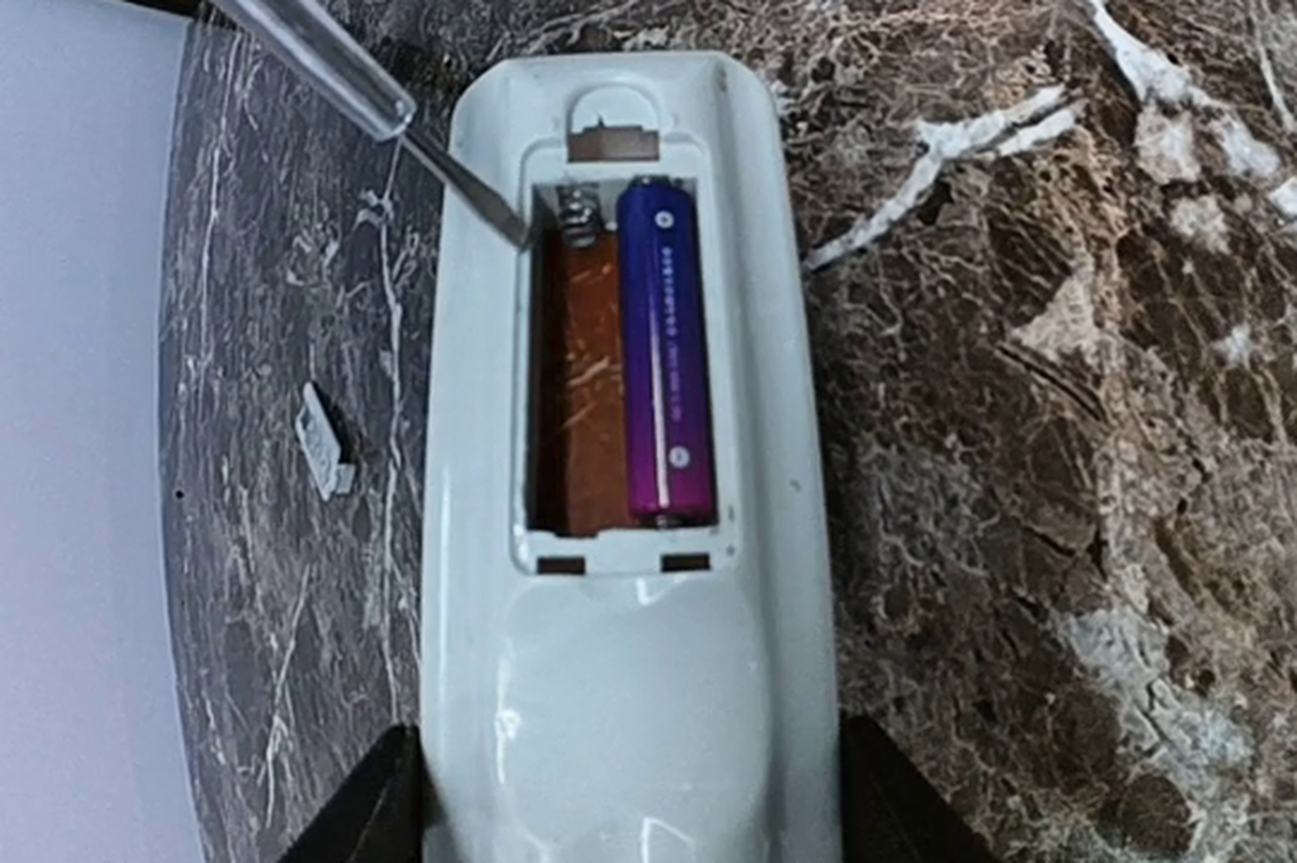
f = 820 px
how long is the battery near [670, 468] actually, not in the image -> ~4.4 cm
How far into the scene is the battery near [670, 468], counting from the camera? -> ~9.2 cm
